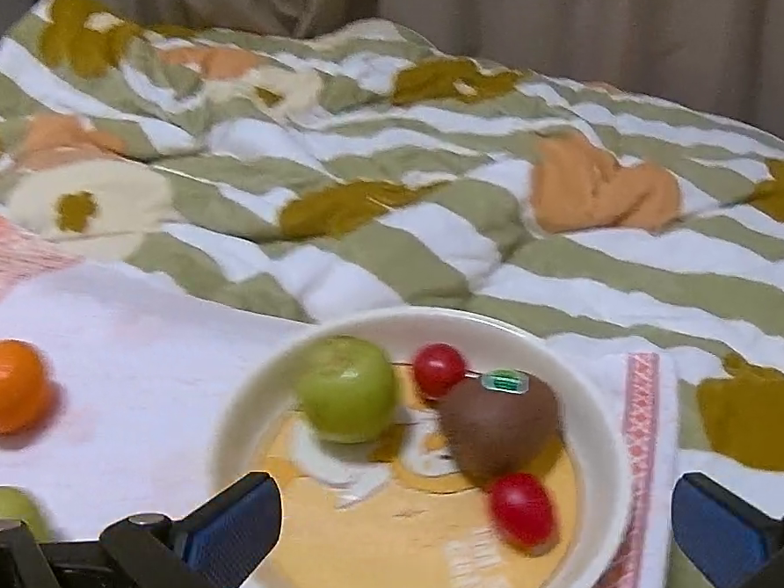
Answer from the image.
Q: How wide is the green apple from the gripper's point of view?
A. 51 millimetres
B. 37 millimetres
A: A
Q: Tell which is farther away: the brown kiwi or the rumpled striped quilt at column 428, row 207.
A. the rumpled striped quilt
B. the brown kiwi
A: A
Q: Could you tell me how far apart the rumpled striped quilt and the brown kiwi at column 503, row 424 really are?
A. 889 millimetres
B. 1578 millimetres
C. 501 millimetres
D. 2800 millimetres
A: C
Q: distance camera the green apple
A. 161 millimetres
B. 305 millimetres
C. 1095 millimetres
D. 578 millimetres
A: B
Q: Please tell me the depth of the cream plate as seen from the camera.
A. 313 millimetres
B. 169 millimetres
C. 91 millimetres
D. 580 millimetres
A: A
